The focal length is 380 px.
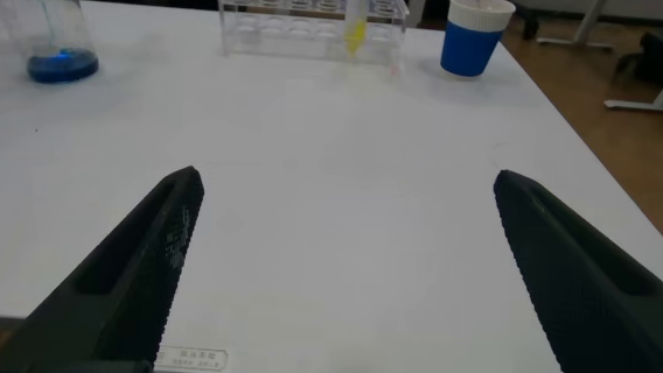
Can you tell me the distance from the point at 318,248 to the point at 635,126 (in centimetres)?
233.6

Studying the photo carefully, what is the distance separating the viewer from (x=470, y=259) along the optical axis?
0.29 metres

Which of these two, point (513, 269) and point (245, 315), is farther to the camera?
point (513, 269)

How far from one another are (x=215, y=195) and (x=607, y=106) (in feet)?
7.93

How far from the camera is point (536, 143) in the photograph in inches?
16.31

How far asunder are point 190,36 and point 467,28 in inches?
14.85

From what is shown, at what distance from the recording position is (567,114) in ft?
6.56

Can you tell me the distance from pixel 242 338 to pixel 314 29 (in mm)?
475

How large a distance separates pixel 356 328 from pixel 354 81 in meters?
0.34

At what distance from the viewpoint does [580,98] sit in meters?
2.16

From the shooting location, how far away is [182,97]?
0.42 m

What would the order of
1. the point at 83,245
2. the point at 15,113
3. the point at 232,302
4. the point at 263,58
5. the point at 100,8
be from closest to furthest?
1. the point at 232,302
2. the point at 83,245
3. the point at 15,113
4. the point at 263,58
5. the point at 100,8

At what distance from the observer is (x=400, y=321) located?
0.803ft

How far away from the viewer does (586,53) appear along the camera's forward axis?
106.34 inches

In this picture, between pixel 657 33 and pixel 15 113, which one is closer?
pixel 15 113

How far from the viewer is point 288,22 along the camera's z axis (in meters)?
0.57

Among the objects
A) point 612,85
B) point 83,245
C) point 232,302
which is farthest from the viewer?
point 612,85

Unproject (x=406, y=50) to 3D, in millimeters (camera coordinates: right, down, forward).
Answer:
(111, -201, 569)

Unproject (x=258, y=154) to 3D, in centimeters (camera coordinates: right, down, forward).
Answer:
(-6.9, -3.0, 35.9)

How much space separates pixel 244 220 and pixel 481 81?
38.6cm

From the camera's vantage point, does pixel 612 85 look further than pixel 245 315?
Yes

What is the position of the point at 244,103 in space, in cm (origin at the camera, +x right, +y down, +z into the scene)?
(-9.7, -9.3, 42.4)

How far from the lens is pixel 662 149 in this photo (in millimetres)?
1827
